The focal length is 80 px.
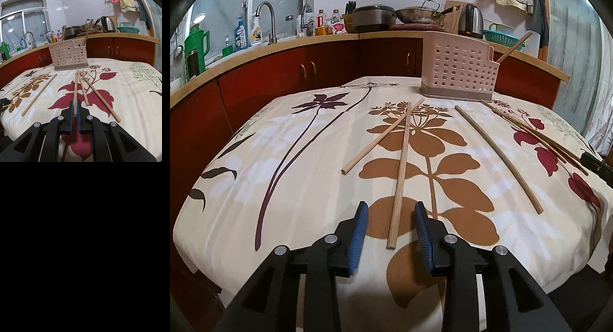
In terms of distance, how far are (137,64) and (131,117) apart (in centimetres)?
35.0

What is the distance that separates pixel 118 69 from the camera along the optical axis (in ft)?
1.019

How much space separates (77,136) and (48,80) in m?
0.262

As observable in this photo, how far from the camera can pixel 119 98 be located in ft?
0.540

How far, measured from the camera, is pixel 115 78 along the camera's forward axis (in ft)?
0.819

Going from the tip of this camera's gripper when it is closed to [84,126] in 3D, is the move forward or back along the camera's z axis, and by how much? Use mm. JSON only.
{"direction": "back", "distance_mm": 61}

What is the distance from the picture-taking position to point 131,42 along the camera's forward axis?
0.445 m

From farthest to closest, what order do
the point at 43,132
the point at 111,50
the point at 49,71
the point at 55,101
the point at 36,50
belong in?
the point at 36,50
the point at 111,50
the point at 49,71
the point at 55,101
the point at 43,132

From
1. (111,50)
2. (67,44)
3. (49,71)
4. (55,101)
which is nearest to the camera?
(55,101)

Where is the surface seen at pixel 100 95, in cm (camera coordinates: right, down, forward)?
(4.8, 3.5, 18.1)

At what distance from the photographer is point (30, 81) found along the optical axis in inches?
13.36

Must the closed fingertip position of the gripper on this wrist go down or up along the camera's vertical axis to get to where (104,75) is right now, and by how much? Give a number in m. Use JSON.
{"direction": "up", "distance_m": 0.060}

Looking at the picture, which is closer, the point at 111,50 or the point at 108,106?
the point at 108,106

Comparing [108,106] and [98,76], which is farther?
[98,76]

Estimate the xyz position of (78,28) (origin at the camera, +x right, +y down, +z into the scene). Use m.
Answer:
(-0.024, -0.777, 0.932)

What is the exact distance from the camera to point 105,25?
0.629 meters

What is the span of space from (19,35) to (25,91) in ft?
5.195

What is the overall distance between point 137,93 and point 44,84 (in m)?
0.326

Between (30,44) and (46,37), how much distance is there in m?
0.338

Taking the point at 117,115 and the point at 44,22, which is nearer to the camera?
the point at 117,115

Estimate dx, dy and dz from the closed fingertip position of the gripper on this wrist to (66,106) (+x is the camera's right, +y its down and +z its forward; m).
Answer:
(-0.024, 0.017, 0.042)

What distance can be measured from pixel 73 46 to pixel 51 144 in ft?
1.135

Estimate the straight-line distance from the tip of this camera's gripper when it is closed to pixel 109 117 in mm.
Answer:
72

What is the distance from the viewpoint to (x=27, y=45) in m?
1.063

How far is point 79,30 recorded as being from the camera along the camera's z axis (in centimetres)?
103.0

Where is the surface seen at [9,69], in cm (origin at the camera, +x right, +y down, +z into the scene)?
(-78.5, -14.3, 56.0)

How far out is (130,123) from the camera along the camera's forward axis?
0.103 meters
